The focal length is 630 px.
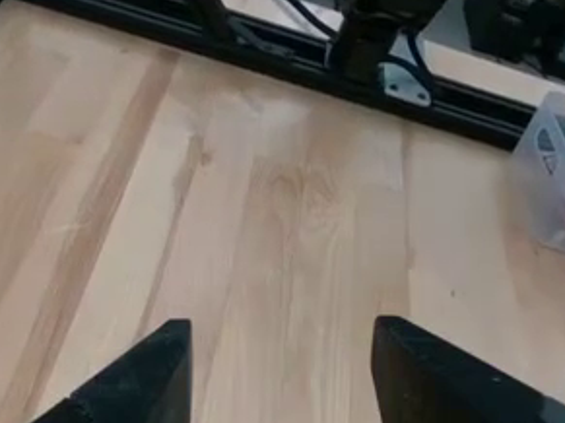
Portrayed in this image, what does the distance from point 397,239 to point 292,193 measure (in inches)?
3.72

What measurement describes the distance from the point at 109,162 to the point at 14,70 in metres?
0.133

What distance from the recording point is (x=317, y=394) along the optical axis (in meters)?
0.404

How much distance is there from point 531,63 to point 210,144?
2.621m

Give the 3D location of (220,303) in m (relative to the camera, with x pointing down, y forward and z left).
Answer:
(0.064, 0.429, 0.043)

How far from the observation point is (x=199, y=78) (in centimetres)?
60.4

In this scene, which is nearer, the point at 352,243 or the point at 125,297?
the point at 125,297

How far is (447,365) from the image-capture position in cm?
8.6

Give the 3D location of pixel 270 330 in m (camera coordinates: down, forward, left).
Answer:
(0.082, 0.428, 0.009)

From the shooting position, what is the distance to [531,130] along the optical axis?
24.71 inches

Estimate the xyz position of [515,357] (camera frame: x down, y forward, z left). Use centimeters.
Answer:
(10.9, 48.1, -17.1)

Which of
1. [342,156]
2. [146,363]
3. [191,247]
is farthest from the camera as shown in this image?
[342,156]

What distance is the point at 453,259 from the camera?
53.8 centimetres

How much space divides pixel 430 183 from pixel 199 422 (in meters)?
0.334

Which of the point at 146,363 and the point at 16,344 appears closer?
the point at 146,363

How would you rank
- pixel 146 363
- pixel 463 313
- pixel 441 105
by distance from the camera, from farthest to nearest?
1. pixel 441 105
2. pixel 463 313
3. pixel 146 363

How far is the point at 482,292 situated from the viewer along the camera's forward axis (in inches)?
20.50

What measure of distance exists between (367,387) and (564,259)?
0.263m

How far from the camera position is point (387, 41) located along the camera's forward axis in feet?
2.036

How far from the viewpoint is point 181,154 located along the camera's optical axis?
20.53 inches

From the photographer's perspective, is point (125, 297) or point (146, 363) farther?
point (125, 297)

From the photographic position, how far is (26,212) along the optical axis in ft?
1.407

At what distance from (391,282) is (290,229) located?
8.8 cm
